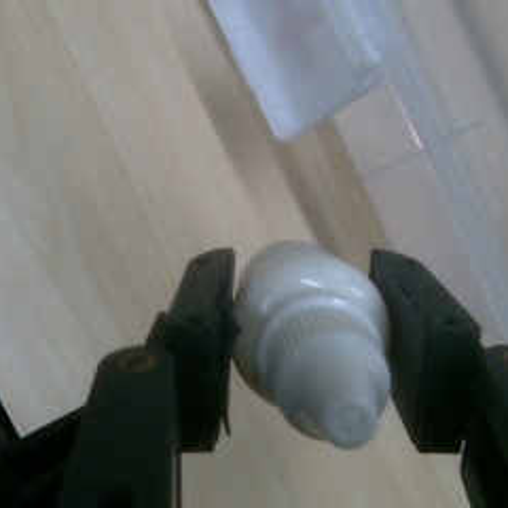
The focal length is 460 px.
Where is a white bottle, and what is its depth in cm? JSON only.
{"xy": [310, 307], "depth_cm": 8.0}
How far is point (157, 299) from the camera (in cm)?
23.6
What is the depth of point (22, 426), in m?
0.235
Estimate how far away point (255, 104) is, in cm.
23.6
